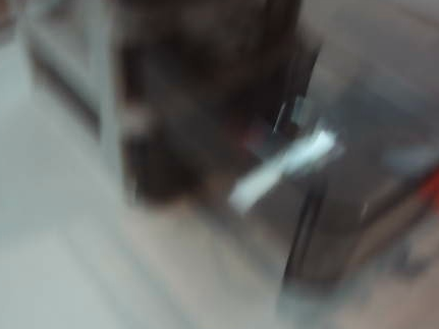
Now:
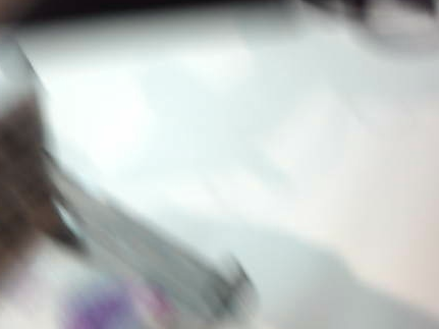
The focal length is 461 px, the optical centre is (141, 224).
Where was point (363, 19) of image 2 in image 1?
out of view
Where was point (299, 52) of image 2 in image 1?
out of view
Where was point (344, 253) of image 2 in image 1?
out of view
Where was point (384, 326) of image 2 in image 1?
out of view
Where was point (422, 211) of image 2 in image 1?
out of view
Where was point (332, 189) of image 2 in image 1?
out of view
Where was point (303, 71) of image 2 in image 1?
out of view
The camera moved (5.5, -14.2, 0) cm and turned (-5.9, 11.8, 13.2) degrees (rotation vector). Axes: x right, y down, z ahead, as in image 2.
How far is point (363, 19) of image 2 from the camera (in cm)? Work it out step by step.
Same point in image 1: out of view, so can't triangulate
Depth by eye ≈ 47.5 cm
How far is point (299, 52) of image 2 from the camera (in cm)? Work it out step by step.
Same point in image 1: out of view, so can't triangulate
Depth by eye ≈ 45.0 cm
